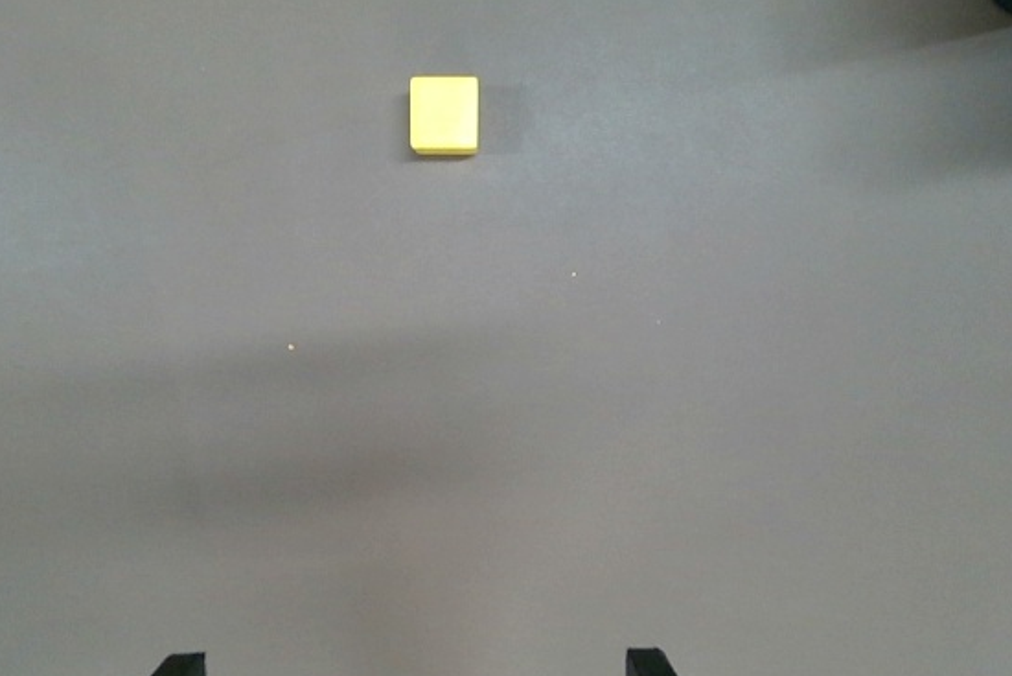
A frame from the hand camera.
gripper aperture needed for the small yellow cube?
about 4.8 cm
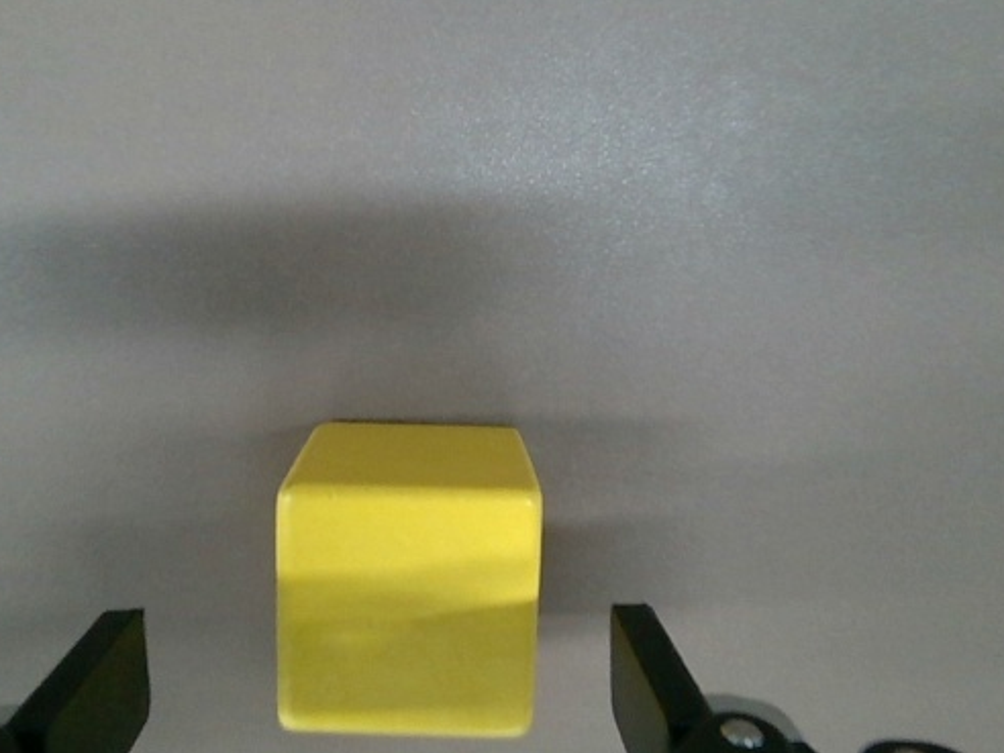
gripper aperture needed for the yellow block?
about 4.9 cm
